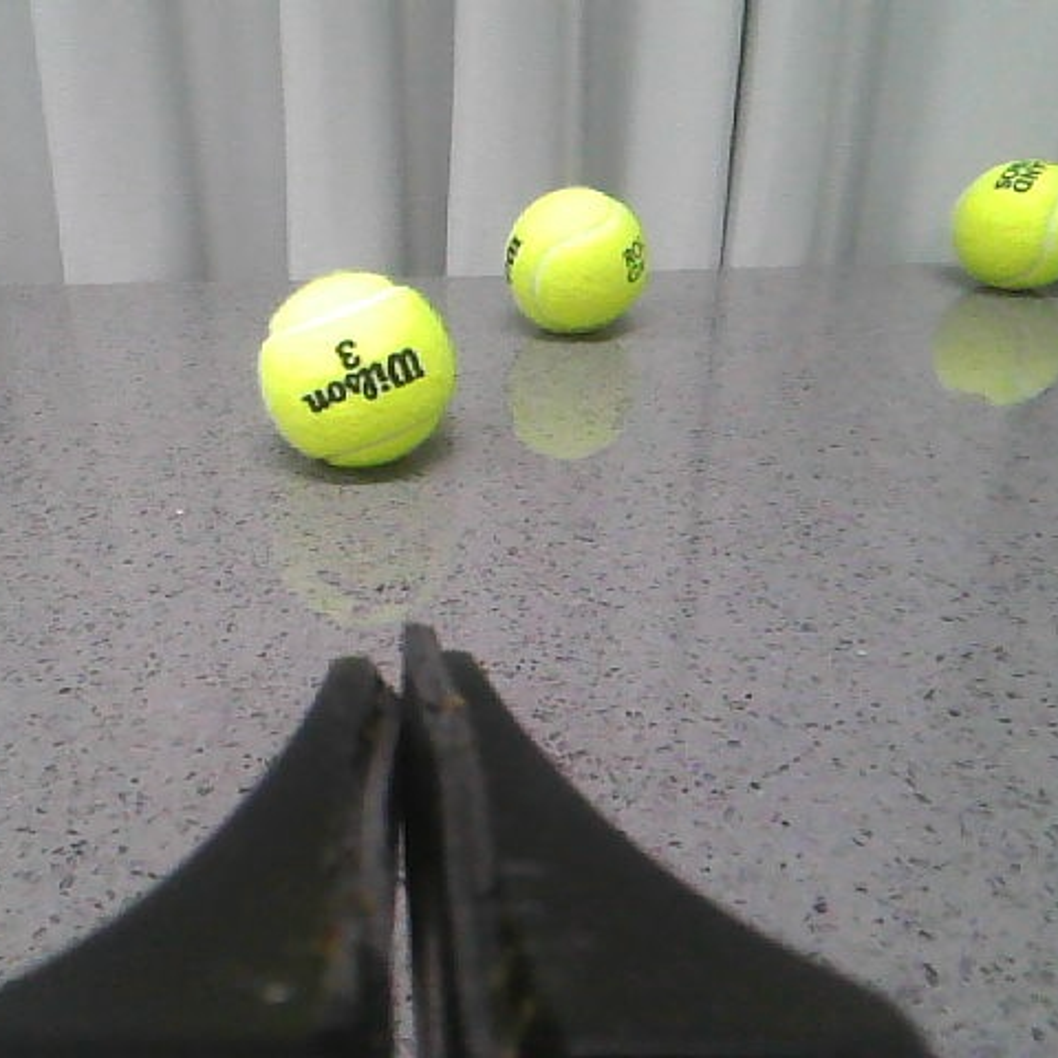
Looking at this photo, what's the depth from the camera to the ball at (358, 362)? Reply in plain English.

Maybe 0.366 metres.

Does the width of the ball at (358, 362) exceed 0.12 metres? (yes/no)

no

